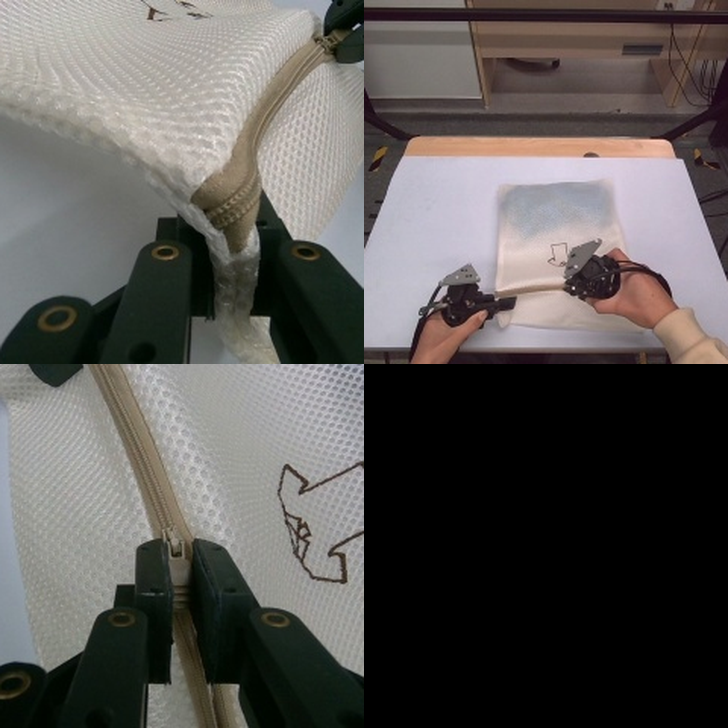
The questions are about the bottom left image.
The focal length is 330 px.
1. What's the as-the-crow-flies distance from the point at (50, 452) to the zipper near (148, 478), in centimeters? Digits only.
5.3
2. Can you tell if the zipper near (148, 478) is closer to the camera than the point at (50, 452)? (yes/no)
Yes.
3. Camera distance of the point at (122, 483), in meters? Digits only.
0.110
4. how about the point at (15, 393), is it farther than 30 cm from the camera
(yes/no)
No.
